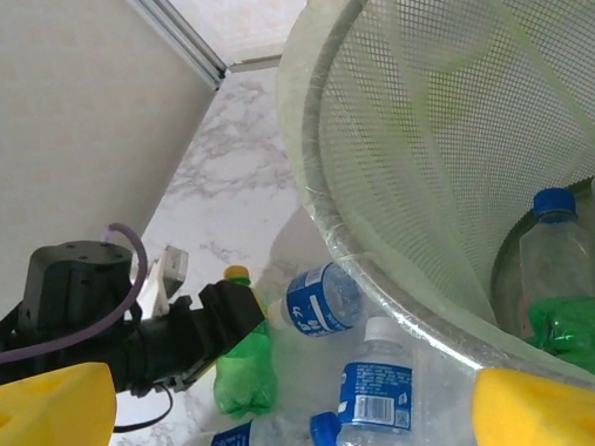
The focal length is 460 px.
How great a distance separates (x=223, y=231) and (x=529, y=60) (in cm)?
43.9

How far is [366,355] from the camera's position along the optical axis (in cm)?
38.6

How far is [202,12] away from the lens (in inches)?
30.26

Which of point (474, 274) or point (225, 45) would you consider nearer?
point (474, 274)

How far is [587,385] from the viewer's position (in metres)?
0.106

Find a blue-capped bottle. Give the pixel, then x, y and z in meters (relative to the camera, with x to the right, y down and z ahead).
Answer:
(555, 261), at (0.195, 0.029, 0.350)

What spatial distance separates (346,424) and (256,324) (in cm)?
12.2

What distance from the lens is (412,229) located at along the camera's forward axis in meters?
0.256

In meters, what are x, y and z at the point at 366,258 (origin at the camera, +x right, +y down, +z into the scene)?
(0.023, 0.012, 0.152)

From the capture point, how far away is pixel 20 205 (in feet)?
2.143

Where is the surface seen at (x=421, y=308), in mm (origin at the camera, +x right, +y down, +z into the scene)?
(36, 25, 135)

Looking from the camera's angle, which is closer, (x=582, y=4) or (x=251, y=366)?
(x=582, y=4)

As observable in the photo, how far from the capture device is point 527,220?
40.1 cm

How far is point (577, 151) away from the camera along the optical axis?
0.363 m

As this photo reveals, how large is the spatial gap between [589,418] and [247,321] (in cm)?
37.0

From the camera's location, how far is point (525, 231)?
1.310 feet

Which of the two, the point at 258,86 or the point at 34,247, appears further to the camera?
the point at 258,86

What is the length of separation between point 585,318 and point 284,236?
1.194 ft
